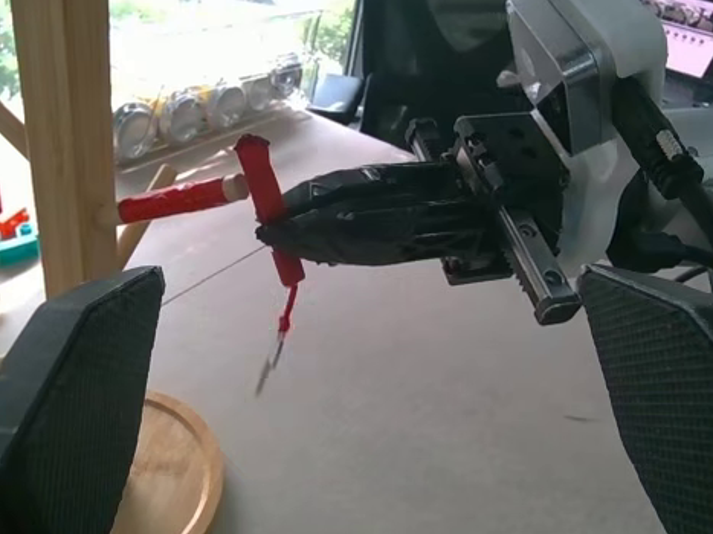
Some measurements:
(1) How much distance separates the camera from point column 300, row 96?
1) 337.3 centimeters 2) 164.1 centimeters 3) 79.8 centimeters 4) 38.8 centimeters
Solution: 3) 79.8 centimeters
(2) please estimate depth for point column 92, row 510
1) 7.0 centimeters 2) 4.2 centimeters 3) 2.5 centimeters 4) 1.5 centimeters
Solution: 1) 7.0 centimeters
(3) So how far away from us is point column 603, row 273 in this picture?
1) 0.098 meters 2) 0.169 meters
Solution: 1) 0.098 meters
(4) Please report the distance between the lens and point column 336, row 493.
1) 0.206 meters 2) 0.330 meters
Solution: 2) 0.330 meters
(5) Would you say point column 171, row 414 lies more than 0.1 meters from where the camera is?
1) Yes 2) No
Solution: 1) Yes
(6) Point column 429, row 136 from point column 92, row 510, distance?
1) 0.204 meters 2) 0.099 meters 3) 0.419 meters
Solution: 1) 0.204 meters
